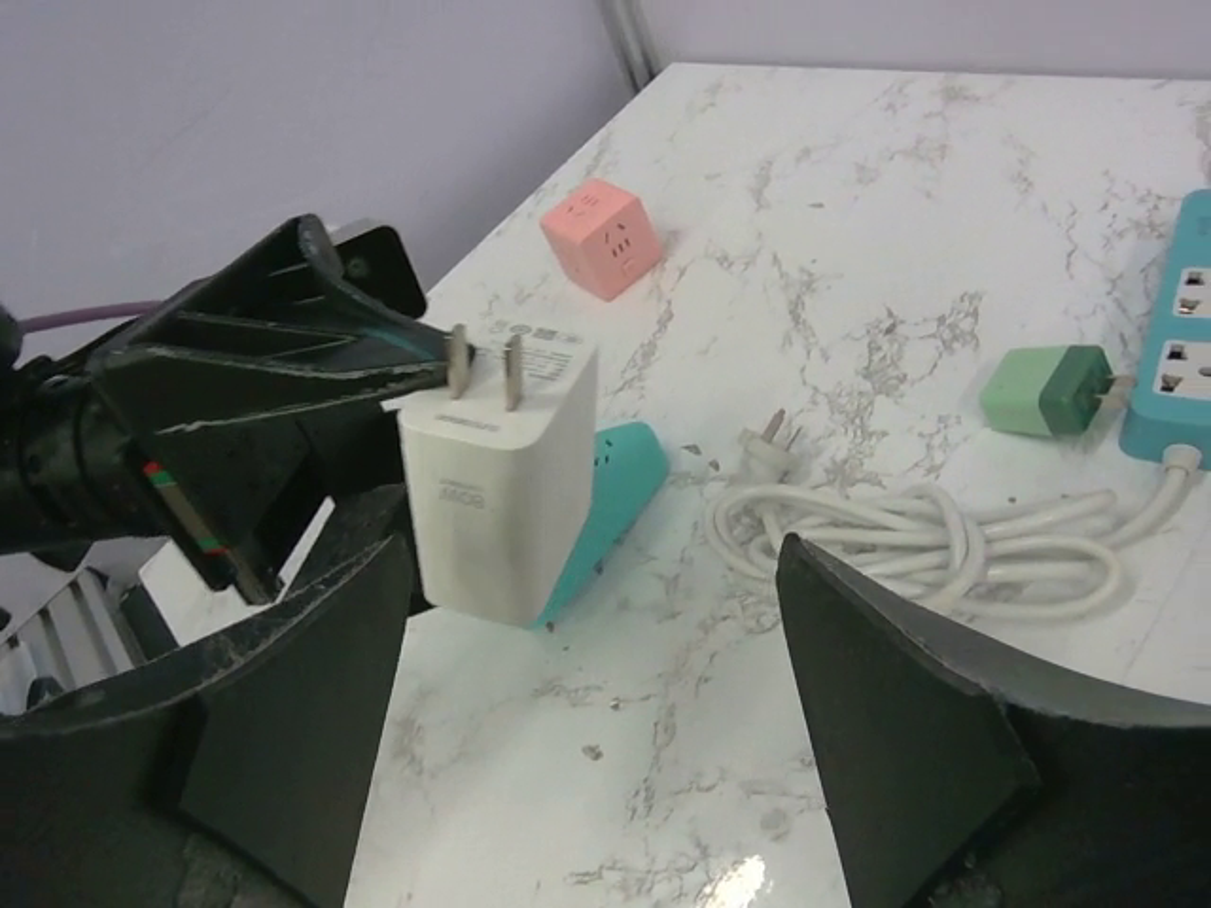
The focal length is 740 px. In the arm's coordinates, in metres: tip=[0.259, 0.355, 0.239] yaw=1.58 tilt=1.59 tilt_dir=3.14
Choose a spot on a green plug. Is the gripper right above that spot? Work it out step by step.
Green plug: at (1045, 392)
Where the gripper would land: (794, 839)
Gap right in the picture ≈ 0.156 m
Gap up in the picture ≈ 0.166 m
Picture right, in the arm's axes = (cos(yaw), sin(yaw)) = (cos(1.58), sin(1.58)) = (-0.009, 1.000)
Picture up, in the arm's axes = (-sin(yaw), cos(yaw)) = (-1.000, -0.009)
Move = gap right × picture right + gap up × picture up = 0.156 × (-0.009, 1.000) + 0.166 × (-1.000, -0.009) = (-0.167, 0.155) m
Goal = tip + move = (0.259, 0.355) + (-0.167, 0.155) = (0.092, 0.510) m
Length of the move = √((-0.167)² + 0.155²) = 0.228 m
Lined up (within 0.02 m)? 0.228 ≥ 0.02, so no
